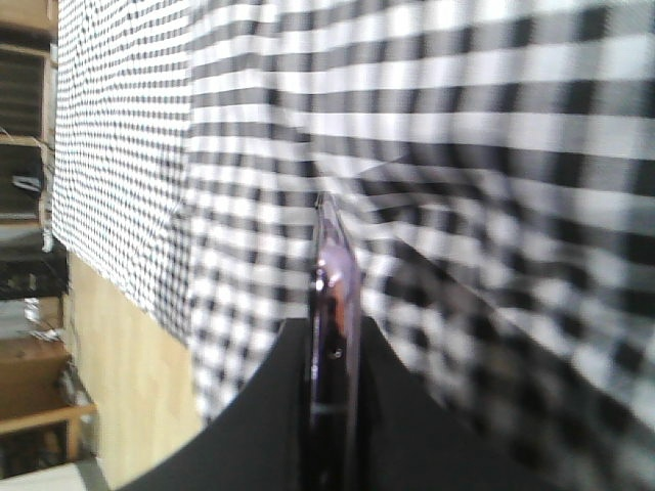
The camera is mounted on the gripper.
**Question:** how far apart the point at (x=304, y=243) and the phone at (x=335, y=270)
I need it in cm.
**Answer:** approximately 19.6 cm

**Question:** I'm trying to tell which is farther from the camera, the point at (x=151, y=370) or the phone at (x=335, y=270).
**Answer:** the point at (x=151, y=370)

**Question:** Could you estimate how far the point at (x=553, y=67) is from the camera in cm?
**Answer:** approximately 15.5 cm

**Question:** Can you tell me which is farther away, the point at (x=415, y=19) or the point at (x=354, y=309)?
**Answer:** the point at (x=415, y=19)

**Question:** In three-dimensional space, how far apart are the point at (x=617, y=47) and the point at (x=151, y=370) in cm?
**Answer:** approximately 211.1 cm

